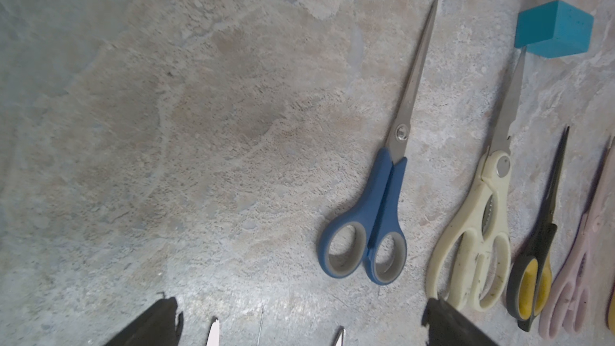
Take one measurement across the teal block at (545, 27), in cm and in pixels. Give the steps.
Actual size ≈ 5.4 cm
Edge pixels: (517, 23), (591, 35)
Size in pixels = √((591 − 517)² + (35 − 23)²) = 75 px
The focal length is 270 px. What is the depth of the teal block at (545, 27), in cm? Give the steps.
Depth = focal length × actual size / size in pixels = 270 × 5.4 / 75 = 19.4 cm
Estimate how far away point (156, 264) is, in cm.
12.4
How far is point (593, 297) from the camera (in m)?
0.320
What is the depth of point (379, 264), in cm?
17.8
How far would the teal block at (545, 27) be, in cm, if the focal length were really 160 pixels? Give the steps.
Depth = focal length × actual size / size in pixels = 160 × 5.4 / 75 = 11.5 cm
